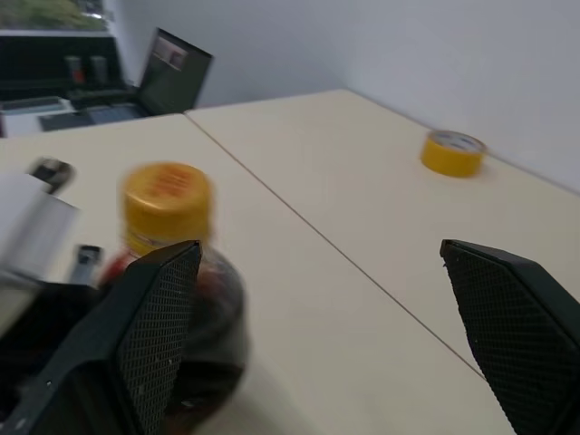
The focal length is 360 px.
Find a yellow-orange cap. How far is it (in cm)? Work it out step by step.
Location: (166, 198)
Edges: (121, 210), (212, 203)
Size in pixels = sqrt((212 - 121)^2 + (210 - 203)^2) = 91 px
Real size: about 3.1 cm
Depth = focal length * real size / size in pixels = 360 * 3.1 / 91 = 12.3 cm
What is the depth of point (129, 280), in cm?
7.2
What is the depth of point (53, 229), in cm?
12.9
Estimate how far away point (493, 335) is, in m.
0.078
